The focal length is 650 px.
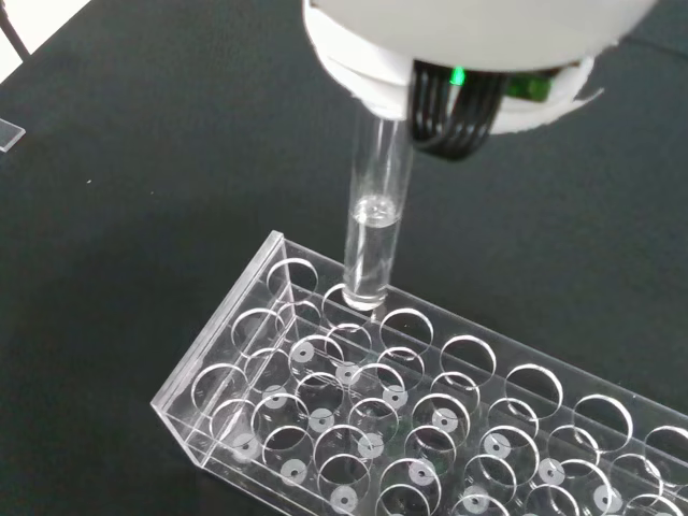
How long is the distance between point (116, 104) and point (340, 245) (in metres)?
0.17

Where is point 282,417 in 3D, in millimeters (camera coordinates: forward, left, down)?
(290, 29, 70)

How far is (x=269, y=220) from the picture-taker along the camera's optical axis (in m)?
0.35

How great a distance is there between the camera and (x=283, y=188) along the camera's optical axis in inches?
14.19

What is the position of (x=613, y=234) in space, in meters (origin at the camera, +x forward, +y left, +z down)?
(0.343, -0.138, -0.012)

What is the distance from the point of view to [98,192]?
359 millimetres

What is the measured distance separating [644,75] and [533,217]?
5.31 inches

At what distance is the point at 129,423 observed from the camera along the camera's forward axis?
0.29 metres

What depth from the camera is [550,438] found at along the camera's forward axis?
0.28 meters

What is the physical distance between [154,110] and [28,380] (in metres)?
0.17

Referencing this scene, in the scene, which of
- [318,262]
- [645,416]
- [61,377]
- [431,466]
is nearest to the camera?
[645,416]

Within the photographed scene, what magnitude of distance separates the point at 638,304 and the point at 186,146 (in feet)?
0.83

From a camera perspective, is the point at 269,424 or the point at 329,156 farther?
the point at 329,156

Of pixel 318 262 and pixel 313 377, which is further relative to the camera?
pixel 313 377

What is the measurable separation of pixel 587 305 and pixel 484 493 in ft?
0.35

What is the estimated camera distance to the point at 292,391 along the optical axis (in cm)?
29.5

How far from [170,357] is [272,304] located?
0.07 m

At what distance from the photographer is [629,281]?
32.8 centimetres

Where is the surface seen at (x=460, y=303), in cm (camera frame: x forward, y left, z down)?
(32.2, -5.6, 2.2)

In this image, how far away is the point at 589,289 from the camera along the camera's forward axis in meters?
0.33

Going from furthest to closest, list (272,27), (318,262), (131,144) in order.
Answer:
(272,27) > (131,144) > (318,262)

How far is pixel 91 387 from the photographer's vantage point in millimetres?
300

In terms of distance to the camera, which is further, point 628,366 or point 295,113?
point 295,113
